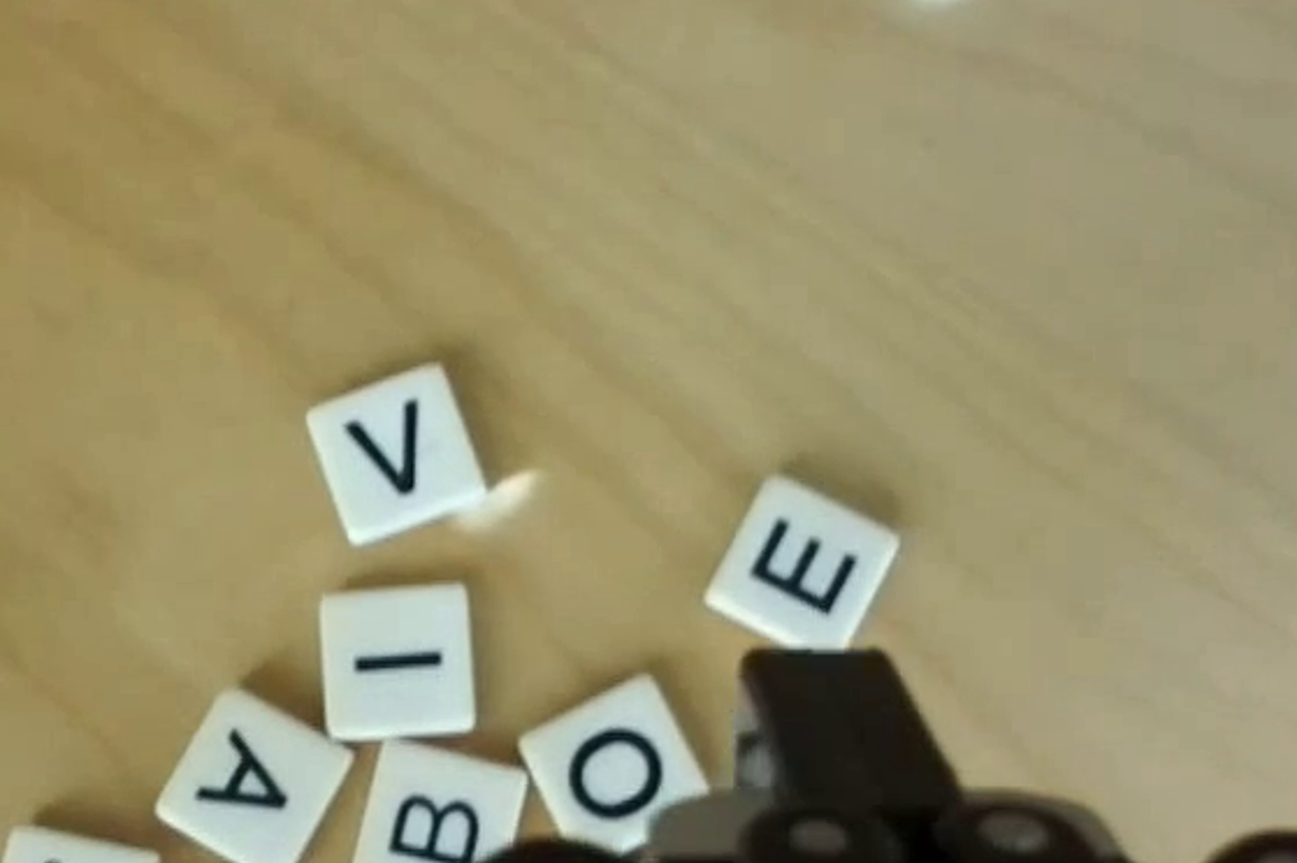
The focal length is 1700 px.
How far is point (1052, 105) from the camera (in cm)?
22.2
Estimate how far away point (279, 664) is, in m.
0.217
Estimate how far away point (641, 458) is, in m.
0.219
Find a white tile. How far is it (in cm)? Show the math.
Pixel: (258, 773)
Endpoints: (216, 852), (290, 718)
Size in pixels = sqrt((290 - 216)^2 + (852 - 718)^2) = 153 px
Real size ≈ 1.9 cm
Depth = focal length * real size / size in pixels = 1700 * 1.9 / 153 = 21.1 cm
